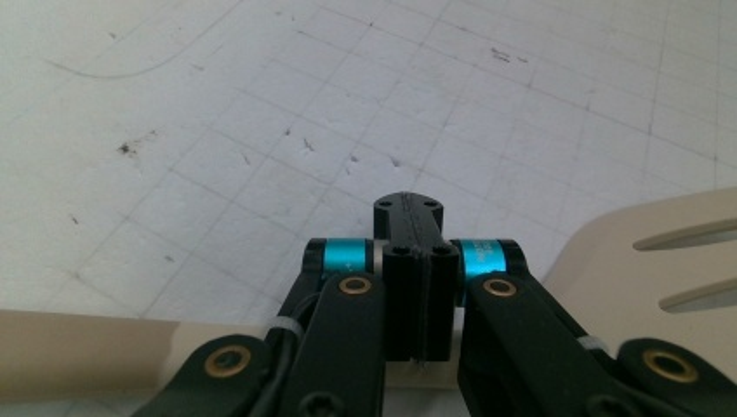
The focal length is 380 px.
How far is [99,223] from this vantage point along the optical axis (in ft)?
0.361

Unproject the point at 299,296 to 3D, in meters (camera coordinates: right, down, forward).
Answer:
(-0.014, 0.017, 0.075)

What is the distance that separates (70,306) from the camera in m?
0.098

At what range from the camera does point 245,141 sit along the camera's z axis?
12.8 cm

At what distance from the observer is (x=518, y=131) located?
139mm

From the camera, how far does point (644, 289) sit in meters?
0.097

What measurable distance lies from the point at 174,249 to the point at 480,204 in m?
0.094

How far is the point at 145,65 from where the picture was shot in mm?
141

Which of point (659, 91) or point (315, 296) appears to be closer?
point (315, 296)

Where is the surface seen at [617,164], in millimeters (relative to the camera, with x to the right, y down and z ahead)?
(90, -16, 135)

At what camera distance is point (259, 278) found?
0.346 feet

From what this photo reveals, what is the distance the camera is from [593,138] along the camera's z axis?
0.140 meters

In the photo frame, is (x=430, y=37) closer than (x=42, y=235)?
No

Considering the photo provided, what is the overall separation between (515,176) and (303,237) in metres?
0.074

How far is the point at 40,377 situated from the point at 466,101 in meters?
0.145

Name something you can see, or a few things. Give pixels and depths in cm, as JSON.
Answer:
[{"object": "slotted blade", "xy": [659, 261], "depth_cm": 10.0}]

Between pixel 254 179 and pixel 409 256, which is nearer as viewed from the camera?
pixel 409 256
